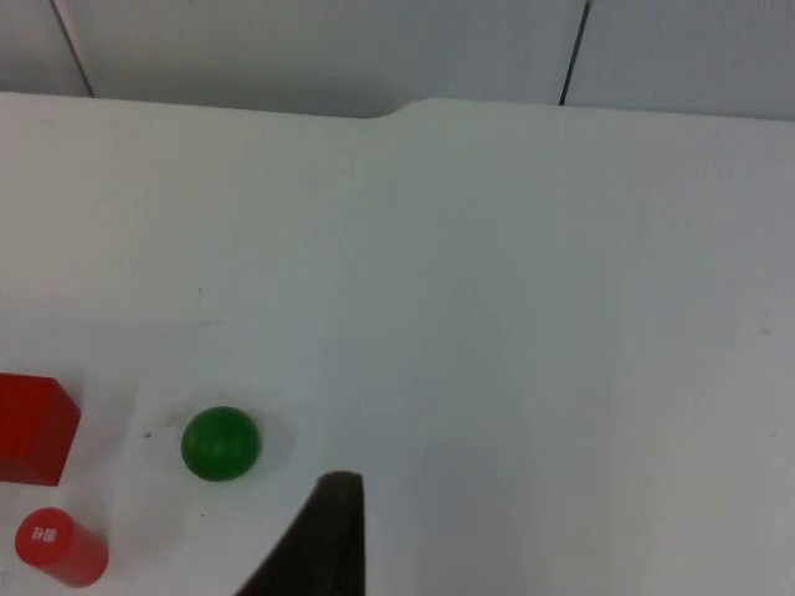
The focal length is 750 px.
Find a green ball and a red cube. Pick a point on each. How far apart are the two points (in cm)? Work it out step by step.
Green ball: pixel (221, 442), depth: about 43.3 cm
Red cube: pixel (31, 428), depth: about 42.1 cm
Gap across the image: about 10.2 cm
Depth gap = 43.3 - 42.1 = 1.2 cm
Total distance = sqrt(gap across the image^2 + depth gap^2) = sqrt(10.2^2 + 1.2^2) = 10.3 cm
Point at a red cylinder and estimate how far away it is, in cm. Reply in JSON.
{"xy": [56, 546], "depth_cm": 37.8}
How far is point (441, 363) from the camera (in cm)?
50.3
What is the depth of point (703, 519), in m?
0.451
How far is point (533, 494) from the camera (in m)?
0.457
